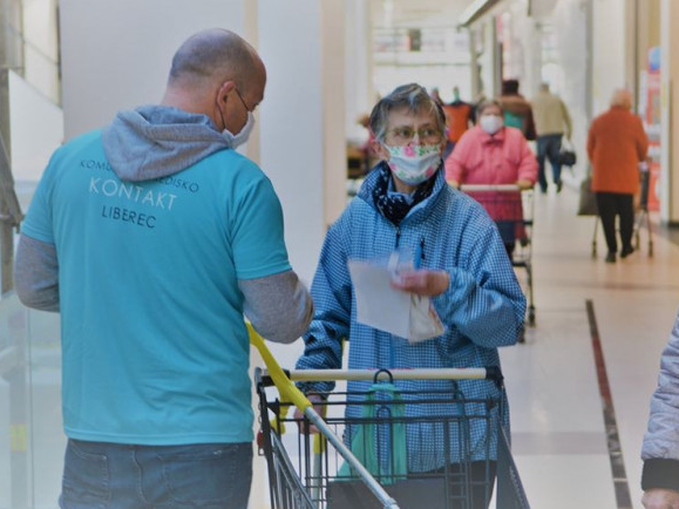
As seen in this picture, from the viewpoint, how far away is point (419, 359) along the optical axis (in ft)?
11.1

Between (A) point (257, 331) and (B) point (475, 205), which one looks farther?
(B) point (475, 205)

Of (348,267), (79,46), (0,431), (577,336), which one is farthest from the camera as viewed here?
(577,336)

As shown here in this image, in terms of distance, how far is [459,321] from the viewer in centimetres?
326

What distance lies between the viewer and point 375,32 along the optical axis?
63667mm

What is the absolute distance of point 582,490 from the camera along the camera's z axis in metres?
6.16

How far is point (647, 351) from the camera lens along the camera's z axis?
986 centimetres

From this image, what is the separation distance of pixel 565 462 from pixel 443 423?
378 centimetres

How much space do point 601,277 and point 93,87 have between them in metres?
8.99

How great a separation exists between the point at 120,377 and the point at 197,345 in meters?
0.16

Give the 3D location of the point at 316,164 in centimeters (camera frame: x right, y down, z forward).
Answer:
(-16, -63, 1002)

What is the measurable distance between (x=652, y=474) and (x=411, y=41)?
60.3 m

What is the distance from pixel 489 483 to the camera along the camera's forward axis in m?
3.21

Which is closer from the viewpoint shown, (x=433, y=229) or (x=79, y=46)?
(x=433, y=229)

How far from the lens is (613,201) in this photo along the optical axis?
15.5 meters

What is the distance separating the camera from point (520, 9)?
1605 inches

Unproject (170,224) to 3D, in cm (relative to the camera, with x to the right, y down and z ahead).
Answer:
(-32, -6, 268)

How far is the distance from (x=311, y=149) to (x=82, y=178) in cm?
716

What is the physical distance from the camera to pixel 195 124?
270cm

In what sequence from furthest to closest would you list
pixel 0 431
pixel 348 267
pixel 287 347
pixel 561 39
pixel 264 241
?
1. pixel 561 39
2. pixel 287 347
3. pixel 0 431
4. pixel 348 267
5. pixel 264 241

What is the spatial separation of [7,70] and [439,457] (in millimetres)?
3043

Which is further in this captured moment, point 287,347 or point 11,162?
point 287,347

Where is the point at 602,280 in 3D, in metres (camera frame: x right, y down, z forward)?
(2.58, 0.26, 13.89)
